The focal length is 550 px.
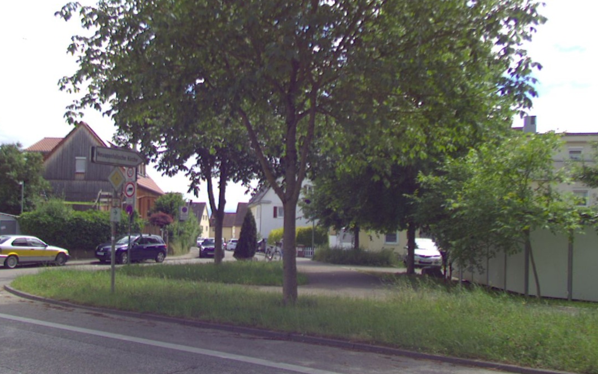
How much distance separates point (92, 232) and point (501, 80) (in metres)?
22.4

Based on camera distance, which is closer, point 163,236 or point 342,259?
point 342,259

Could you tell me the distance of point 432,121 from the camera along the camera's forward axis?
10.5 m

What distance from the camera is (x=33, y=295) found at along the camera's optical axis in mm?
11625

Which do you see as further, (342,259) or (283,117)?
(342,259)

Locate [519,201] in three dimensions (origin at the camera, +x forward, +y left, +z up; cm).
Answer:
(1492, -539, -36)

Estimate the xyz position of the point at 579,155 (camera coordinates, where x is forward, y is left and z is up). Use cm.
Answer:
(1658, -749, 79)

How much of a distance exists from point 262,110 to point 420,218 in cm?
848

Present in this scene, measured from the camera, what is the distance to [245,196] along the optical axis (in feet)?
74.1

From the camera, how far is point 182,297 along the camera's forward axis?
37.0ft

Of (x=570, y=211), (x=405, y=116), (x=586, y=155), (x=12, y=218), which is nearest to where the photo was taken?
(x=405, y=116)

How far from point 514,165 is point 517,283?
362 cm

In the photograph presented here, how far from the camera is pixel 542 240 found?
15856 mm

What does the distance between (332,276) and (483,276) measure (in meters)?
5.19

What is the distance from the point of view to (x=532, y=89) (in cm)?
916

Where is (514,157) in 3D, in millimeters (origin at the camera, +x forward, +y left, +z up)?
(15046, -5323, 696)

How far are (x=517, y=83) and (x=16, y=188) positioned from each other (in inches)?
1034

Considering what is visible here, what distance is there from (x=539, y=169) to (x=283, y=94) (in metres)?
8.13

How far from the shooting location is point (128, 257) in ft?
87.1

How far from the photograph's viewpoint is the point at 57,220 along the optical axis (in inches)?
1033

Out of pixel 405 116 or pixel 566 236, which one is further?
pixel 566 236

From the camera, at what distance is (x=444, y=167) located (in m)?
18.9

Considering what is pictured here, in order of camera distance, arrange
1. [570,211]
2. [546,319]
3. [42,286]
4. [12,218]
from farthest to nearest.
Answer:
[12,218] > [570,211] > [42,286] > [546,319]
